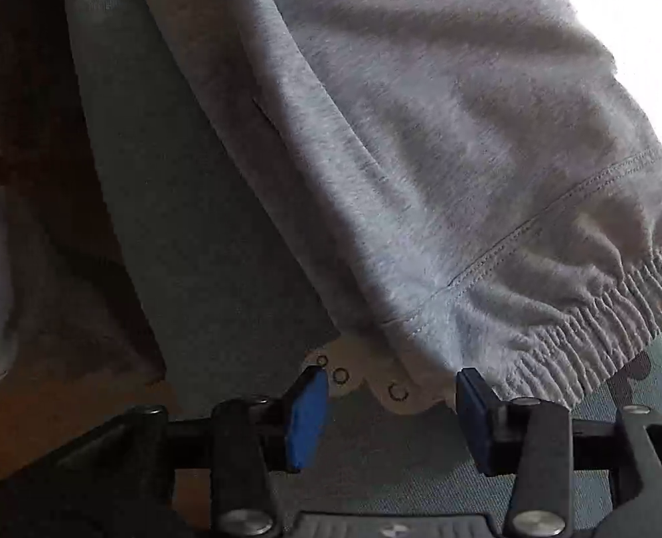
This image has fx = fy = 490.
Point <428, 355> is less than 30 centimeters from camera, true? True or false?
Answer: true
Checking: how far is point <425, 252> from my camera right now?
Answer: That's 19.3 centimeters.
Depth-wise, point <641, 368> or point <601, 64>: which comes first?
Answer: The nearer one is point <601, 64>.
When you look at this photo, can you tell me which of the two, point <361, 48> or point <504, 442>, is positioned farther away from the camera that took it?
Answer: Point <361, 48> lies farther out.
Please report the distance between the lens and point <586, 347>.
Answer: 18.5 centimeters from the camera.
